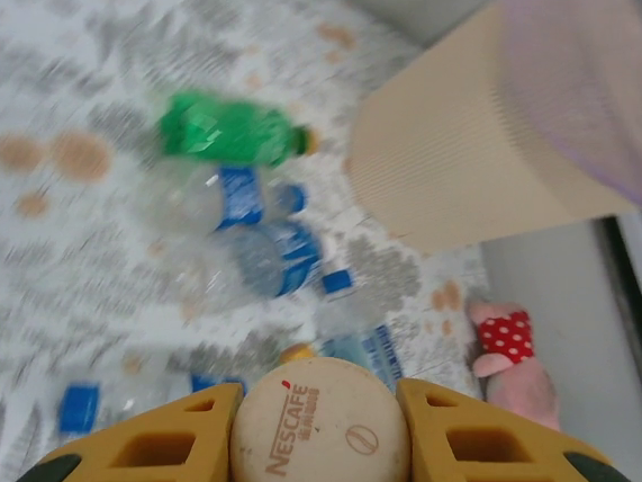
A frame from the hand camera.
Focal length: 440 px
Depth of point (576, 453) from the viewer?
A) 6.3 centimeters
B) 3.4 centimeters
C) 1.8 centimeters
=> A
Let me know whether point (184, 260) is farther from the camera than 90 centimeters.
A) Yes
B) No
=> B
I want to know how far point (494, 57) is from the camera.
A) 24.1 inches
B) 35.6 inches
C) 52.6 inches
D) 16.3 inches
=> D
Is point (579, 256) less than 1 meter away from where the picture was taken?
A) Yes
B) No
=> A
